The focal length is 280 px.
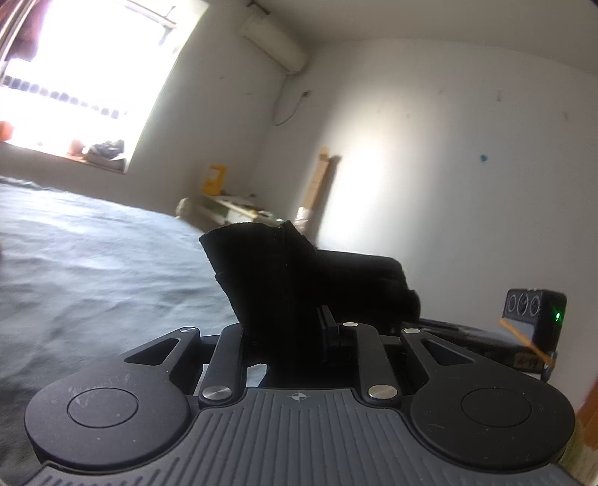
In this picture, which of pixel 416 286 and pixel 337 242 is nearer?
pixel 416 286

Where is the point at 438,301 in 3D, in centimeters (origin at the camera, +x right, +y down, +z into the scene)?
(84.8, 34.0, 155.9)

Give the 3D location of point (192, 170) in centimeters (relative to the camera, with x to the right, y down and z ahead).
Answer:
(-92.3, -65.1, 221.5)

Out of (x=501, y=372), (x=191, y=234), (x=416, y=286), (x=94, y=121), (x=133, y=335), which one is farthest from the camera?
(x=94, y=121)

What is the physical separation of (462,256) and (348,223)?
0.84 meters

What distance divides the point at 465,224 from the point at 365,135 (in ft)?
3.33

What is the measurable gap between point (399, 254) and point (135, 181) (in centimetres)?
203.2

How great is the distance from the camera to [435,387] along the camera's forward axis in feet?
0.20

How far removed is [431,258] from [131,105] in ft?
9.67

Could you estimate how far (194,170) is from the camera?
2229 mm

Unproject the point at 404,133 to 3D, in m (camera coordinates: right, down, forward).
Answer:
(0.749, -0.811, 1.807)

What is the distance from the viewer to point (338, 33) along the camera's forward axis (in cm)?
213.8

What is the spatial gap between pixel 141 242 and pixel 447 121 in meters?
1.94

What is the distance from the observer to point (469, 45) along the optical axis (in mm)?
1482

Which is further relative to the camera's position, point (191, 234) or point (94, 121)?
point (94, 121)

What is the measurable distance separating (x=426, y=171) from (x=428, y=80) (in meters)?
0.78

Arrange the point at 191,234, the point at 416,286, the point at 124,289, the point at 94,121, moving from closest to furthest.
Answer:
the point at 124,289 → the point at 191,234 → the point at 416,286 → the point at 94,121

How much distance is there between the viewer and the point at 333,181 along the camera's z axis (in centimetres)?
212.6

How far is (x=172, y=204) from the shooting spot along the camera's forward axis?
2.18 meters

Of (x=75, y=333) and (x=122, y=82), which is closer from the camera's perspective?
(x=75, y=333)

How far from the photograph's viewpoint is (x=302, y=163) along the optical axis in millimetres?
2329

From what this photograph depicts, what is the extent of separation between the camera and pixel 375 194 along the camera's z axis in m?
1.90

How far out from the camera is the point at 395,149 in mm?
1844
